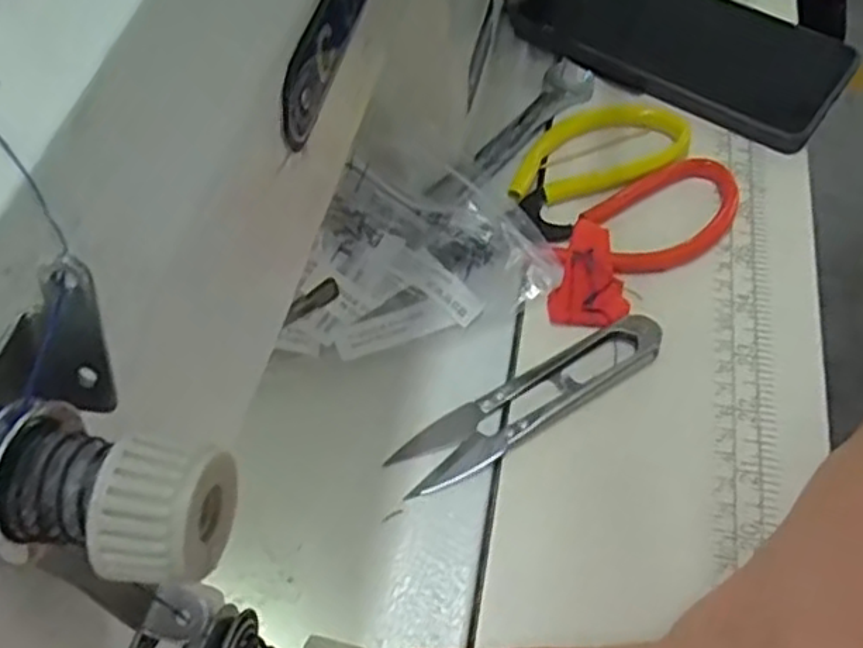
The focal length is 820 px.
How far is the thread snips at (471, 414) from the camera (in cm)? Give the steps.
Edge pixels: (385, 466), (648, 316)
Physical size ~ 11.6 cm
Size in pixels = sqrt((648 - 385)**2 + (466 - 316)**2) = 303 px
Distance = focal length * physical size / size in pixels = 820 * 11.6 / 303 = 31.4 cm
